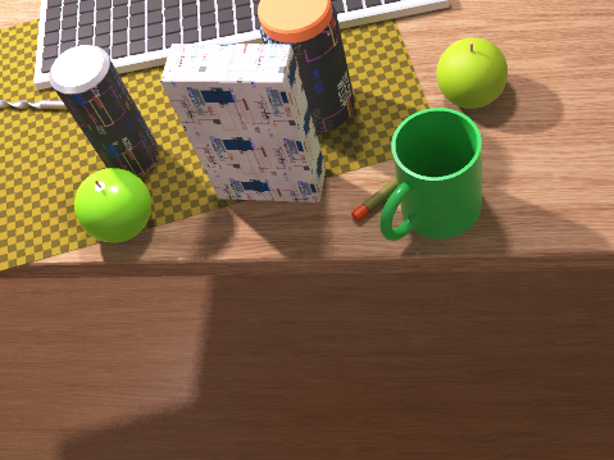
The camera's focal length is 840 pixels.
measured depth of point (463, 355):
144.7 centimetres.
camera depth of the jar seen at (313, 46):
69.2 centimetres.
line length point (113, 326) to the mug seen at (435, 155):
102.7 centimetres.
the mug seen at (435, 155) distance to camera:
72.6 centimetres.
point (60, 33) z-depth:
90.7 centimetres.
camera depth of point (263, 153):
69.9 centimetres.
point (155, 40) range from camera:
87.3 centimetres.
